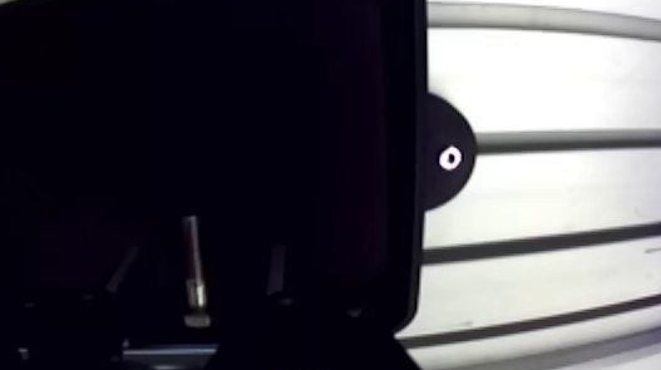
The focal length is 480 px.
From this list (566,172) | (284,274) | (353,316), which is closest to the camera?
(353,316)

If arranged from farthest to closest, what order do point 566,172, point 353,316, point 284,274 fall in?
point 566,172
point 284,274
point 353,316

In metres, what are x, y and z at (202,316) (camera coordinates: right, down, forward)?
(-0.051, 0.052, 0.182)

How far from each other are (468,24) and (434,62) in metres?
0.02

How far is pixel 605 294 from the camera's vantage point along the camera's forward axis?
0.730ft

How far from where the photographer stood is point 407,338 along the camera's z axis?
0.22 meters

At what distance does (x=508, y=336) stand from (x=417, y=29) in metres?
0.17

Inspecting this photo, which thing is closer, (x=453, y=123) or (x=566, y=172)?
(x=453, y=123)

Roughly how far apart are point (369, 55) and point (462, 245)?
9.6 centimetres

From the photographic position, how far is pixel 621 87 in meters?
0.17

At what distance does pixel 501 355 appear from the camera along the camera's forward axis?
23.4 cm

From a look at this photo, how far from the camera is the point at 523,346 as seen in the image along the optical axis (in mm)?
234

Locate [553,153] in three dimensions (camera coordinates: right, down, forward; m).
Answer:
(0.094, -0.014, 0.186)

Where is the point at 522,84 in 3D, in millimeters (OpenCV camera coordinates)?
(74, -39, 172)

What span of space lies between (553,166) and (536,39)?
5.5 cm

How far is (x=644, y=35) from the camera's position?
0.17 metres

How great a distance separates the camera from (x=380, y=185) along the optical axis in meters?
0.17

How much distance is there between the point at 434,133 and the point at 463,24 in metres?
0.04

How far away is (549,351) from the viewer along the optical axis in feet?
0.78

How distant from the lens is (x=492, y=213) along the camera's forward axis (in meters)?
0.20

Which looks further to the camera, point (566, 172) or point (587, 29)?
point (566, 172)

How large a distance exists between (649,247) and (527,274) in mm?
77

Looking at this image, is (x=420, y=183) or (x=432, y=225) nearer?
(x=420, y=183)
